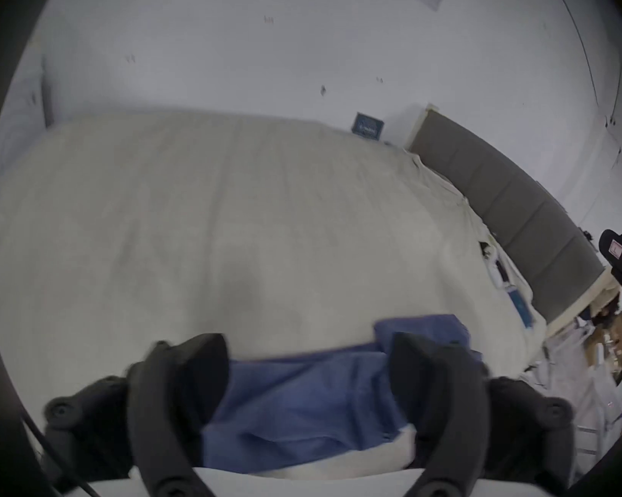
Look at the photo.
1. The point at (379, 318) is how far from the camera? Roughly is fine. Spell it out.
Thirteen inches
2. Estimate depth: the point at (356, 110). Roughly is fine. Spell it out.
Thirty-nine inches
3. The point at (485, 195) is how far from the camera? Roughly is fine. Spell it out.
Twenty-six inches
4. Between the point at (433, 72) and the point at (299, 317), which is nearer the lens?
The point at (299, 317)
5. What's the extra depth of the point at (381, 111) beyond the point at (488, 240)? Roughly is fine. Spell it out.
Fifteen inches
